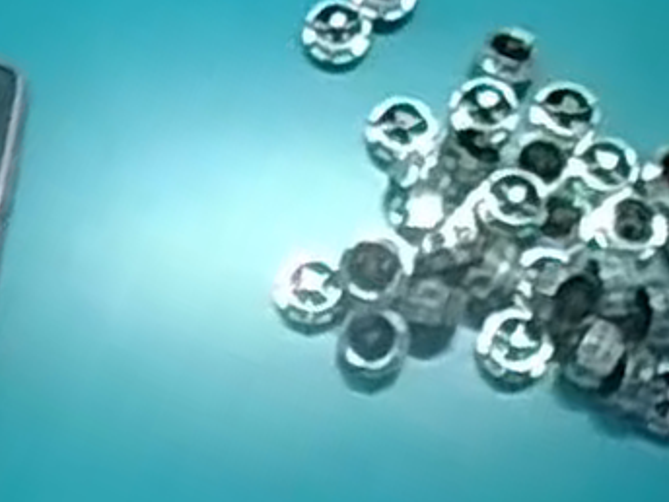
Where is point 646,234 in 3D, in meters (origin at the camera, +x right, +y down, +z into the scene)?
(0.119, -0.006, 0.573)

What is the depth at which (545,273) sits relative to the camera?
1.837ft

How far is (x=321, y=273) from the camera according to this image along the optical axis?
0.554 metres

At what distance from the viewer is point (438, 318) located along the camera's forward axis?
550 millimetres

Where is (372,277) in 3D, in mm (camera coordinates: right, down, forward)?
(14, 9, 544)

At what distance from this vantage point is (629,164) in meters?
0.584

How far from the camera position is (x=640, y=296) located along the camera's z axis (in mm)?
555

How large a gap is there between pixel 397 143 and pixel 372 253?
0.174ft

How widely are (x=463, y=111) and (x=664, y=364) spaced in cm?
12.4

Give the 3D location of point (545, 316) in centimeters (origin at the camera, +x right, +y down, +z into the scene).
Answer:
(7.7, 2.4, 54.9)

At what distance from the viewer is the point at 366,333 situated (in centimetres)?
54.7

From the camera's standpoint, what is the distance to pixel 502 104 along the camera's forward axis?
59.2 cm

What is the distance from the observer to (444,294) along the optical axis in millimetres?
555

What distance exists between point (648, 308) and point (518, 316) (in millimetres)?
48

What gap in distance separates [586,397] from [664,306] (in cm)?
4.4

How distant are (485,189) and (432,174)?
2.2 centimetres

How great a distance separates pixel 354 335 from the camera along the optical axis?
1.797ft

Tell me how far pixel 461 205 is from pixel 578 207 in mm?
45
